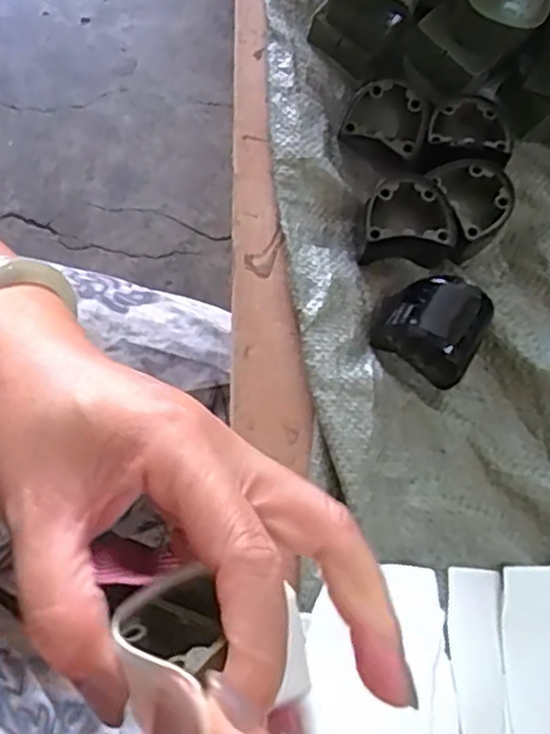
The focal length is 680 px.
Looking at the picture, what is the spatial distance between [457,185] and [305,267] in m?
0.099

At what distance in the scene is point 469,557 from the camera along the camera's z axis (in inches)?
13.51

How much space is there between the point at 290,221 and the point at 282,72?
102 millimetres

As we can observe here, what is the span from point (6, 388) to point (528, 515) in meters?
0.253

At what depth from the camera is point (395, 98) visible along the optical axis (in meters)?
0.376

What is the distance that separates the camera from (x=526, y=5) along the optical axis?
0.368 metres

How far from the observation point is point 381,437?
34.2cm

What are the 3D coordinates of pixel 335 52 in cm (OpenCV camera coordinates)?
(3.9, -20.0, 41.4)

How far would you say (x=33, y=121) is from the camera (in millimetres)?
1146

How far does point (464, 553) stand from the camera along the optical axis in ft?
1.126

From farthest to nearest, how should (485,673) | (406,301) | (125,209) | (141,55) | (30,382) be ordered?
(141,55)
(125,209)
(406,301)
(485,673)
(30,382)

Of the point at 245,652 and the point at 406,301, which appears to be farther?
the point at 406,301

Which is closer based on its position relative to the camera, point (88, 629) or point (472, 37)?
point (88, 629)

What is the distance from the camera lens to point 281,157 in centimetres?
38.1

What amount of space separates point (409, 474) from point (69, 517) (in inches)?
7.51

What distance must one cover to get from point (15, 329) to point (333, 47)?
29.0cm

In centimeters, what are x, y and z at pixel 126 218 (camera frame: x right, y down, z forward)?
(-25.8, -25.9, 113.8)

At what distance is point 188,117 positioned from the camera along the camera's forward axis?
1.219 m

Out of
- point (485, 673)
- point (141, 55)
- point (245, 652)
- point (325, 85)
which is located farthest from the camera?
point (141, 55)

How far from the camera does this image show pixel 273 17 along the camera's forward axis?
41.4 cm

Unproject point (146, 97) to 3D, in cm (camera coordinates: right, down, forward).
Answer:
(-24.3, -51.3, 121.3)

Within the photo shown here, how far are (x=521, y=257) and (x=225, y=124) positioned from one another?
928 millimetres
